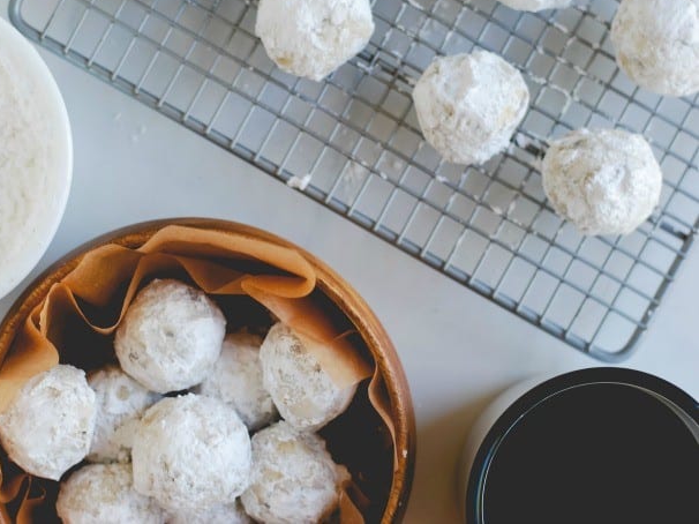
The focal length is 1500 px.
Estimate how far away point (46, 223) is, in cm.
47.1
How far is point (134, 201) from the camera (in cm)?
51.8
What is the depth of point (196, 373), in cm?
47.1
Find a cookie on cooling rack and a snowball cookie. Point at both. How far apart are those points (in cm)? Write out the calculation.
Cookie on cooling rack: at (602, 180), depth ≈ 46.6 cm
Snowball cookie: at (192, 454), depth ≈ 45.4 cm
Offset in the image plane ≈ 15.1 cm
Depth offset = 46.6 - 45.4 = 1.2 cm
Straight-line distance = √(offset in the image plane² + depth offset²) = √(15.1² + 1.2²) = 15.1 cm
